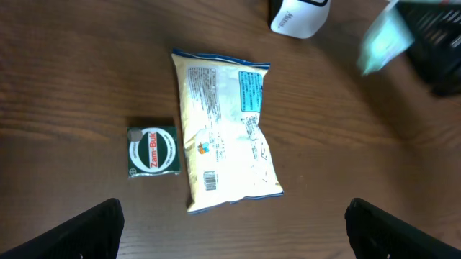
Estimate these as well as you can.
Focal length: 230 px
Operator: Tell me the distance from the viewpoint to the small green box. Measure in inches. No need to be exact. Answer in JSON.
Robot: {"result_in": 12}
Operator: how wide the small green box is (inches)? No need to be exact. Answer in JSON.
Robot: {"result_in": 2}
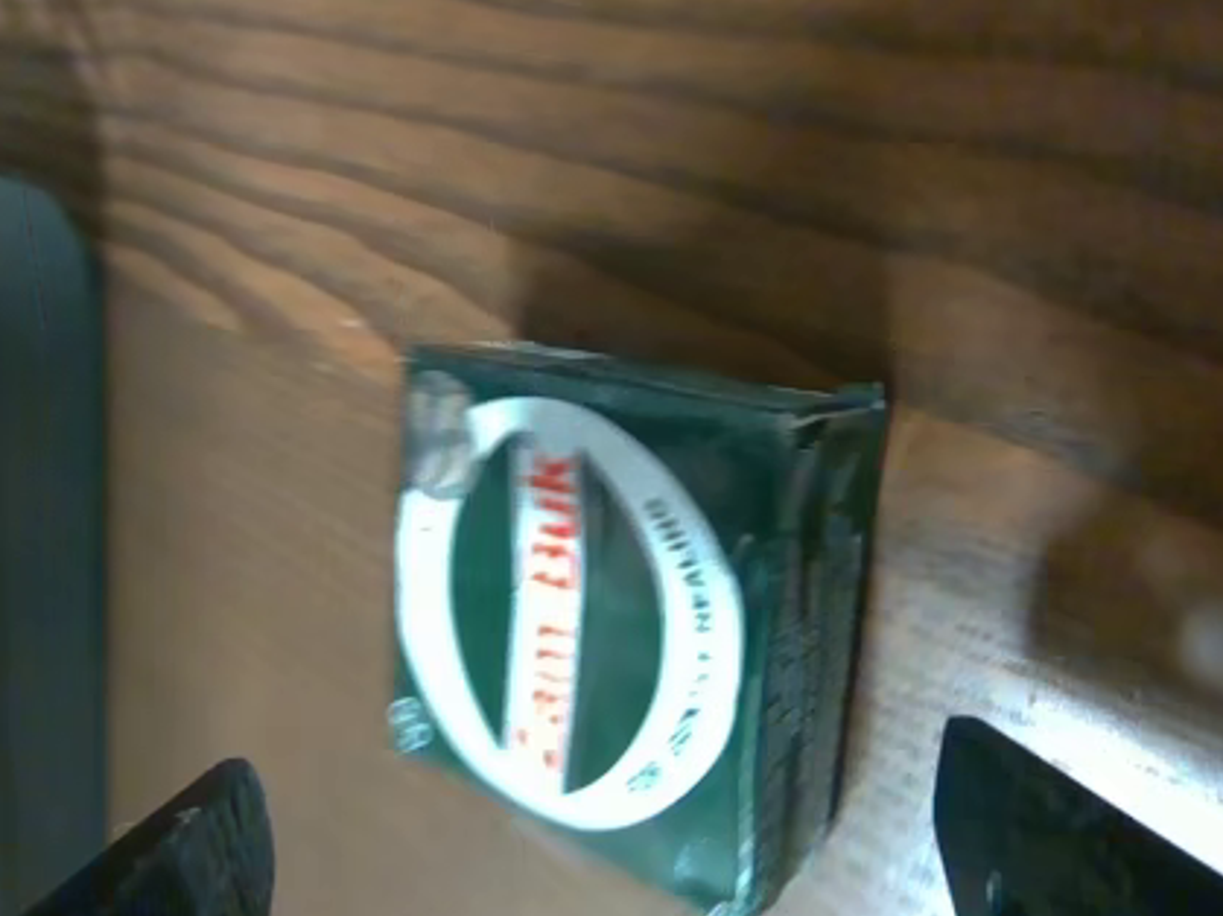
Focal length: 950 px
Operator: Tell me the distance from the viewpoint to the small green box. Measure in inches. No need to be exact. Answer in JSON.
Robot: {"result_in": 4}
